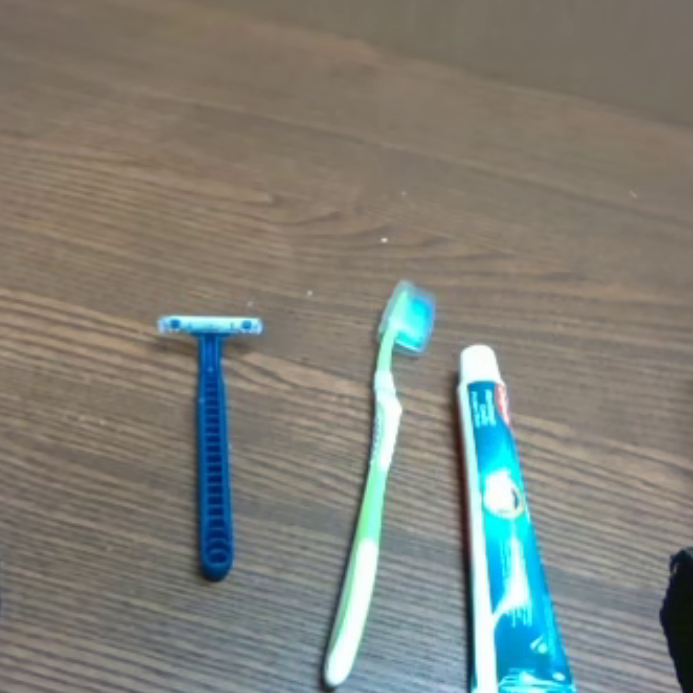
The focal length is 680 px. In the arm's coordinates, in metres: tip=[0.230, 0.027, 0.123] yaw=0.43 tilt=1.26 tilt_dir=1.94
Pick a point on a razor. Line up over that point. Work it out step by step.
Razor: pixel (212, 327)
Where the gripper would land: below the picture
Offset right in the picture ≈ -0.031 m
Offset up in the picture ≈ 0.165 m
Picture right, in the arm's axes = (cos(yaw), sin(yaw)) = (cos(0.43), sin(0.43)) = (0.909, 0.417)
Picture up, in the arm's axes = (-sin(yaw), cos(yaw)) = (-0.417, 0.909)
Move = offset right * picture right + offset up * picture up = -0.031 * (0.909, 0.417) + 0.165 * (-0.417, 0.909) = (-0.097, 0.137) m
Goal = tip + move = (0.230, 0.027) + (-0.097, 0.137) = (0.133, 0.164) m
Distance to move = sqrt((-0.097)^2 + 0.137^2) = 0.168 m
Already lined up (within 0.02 m)? 0.168 >= 0.02, so no
